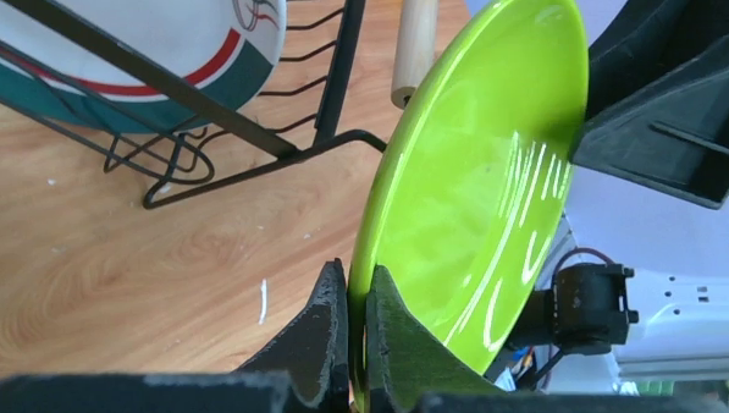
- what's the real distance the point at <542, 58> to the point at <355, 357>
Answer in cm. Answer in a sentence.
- The 3D distance between the point at <542, 58> and the point at <355, 357> comes to 14.0 cm.
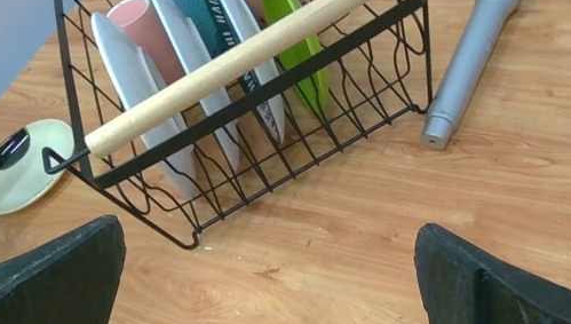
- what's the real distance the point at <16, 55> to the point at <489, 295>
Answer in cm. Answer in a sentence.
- The 3D distance between the point at <16, 55> and the point at <489, 295> comes to 96.1 cm.
